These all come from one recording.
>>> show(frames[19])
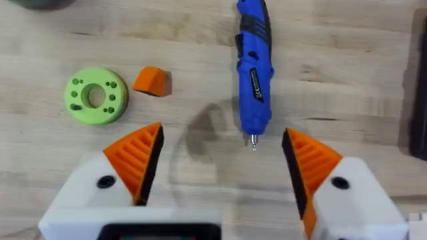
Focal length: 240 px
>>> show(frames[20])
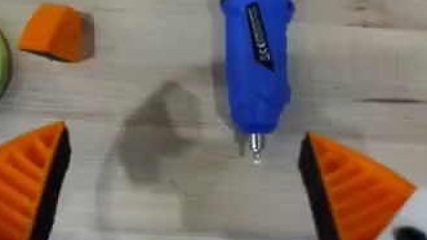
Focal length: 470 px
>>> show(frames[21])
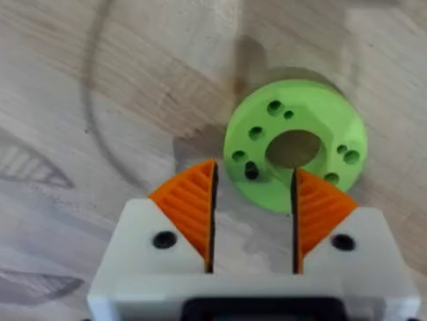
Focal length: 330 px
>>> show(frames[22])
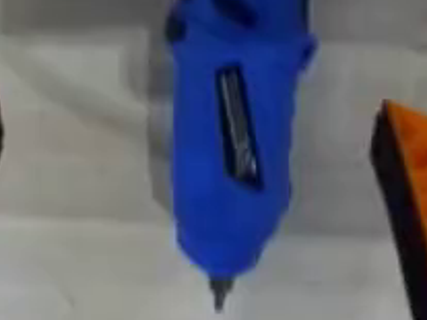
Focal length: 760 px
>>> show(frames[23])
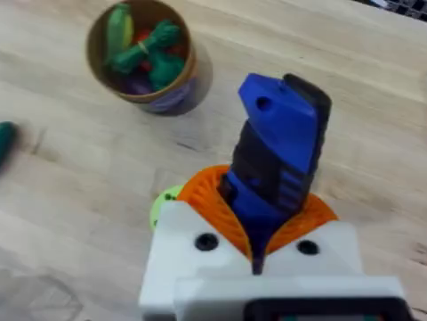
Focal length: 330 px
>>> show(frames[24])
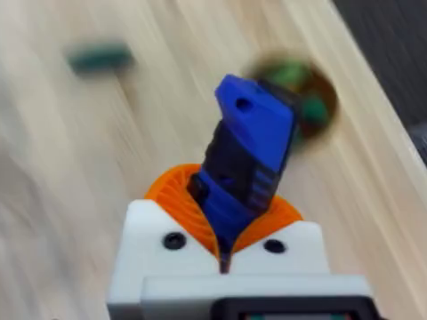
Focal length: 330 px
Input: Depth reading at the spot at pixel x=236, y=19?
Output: Roughly 0.544 meters from the viewpoint.
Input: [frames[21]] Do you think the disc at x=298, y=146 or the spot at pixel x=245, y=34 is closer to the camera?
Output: The spot at pixel x=245, y=34, by the look of it.
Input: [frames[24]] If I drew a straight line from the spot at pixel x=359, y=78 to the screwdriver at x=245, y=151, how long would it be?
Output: My estimate is 0.496 meters.
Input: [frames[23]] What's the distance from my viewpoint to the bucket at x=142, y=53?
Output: 0.435 meters or so.
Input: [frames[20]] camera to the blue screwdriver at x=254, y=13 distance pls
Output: About 0.343 meters.
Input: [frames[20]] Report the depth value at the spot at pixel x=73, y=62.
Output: Roughly 0.360 meters from the viewpoint.
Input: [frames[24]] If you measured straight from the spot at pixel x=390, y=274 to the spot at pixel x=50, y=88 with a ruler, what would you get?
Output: 0.570 meters or so.
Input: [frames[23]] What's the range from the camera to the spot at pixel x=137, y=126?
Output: Estimated at 0.508 meters.
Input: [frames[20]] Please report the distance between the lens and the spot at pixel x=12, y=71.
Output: 0.375 meters from the camera.
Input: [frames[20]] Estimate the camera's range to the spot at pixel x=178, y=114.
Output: 0.385 meters from the camera.
